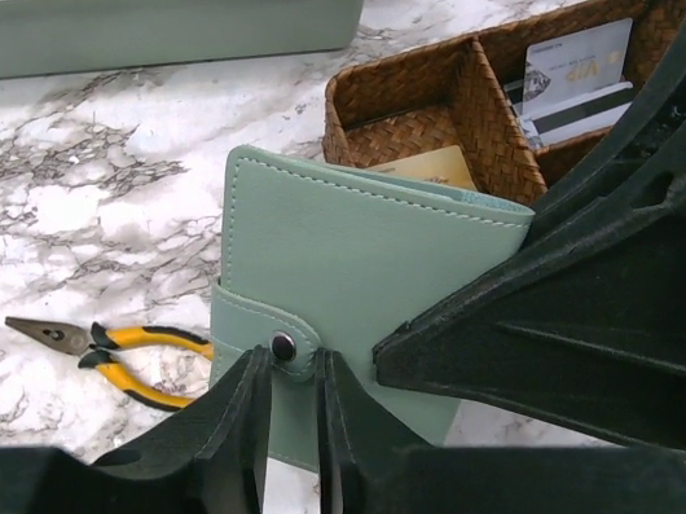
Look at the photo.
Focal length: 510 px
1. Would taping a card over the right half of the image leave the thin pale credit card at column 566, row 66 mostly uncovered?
No
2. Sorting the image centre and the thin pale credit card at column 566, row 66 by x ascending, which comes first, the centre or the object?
The centre
